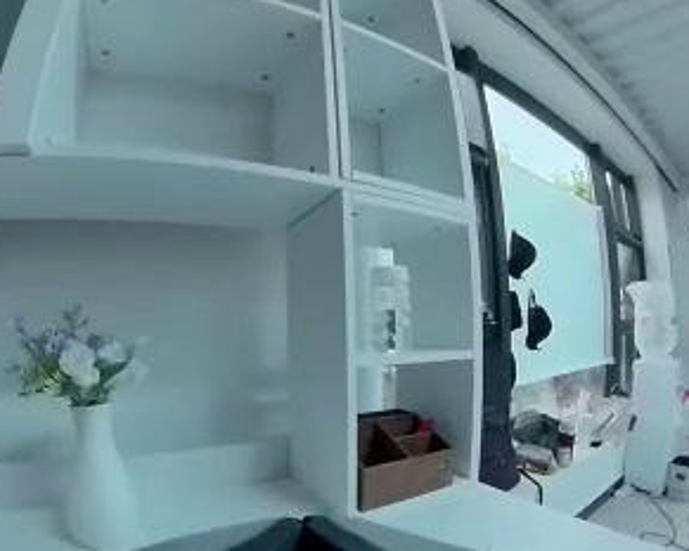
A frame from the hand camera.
The spot at (533, 310) lies at roughly 191.0 cm from the camera.
Comparing the spot at (91, 355) with the spot at (327, 315), the object at greater depth is the spot at (327, 315).
The scene depth at the spot at (313, 476) is 55.1 cm.
Seen from the camera, the spot at (143, 478) lies at a depth of 49.3 cm.
The distance between the lens and the spot at (384, 218) is 62.8 cm.
The camera is separated from the spot at (48, 533) by 32.1 cm.
A string stretched from the spot at (91, 355) to the spot at (384, 218) would measure 49.4 cm.
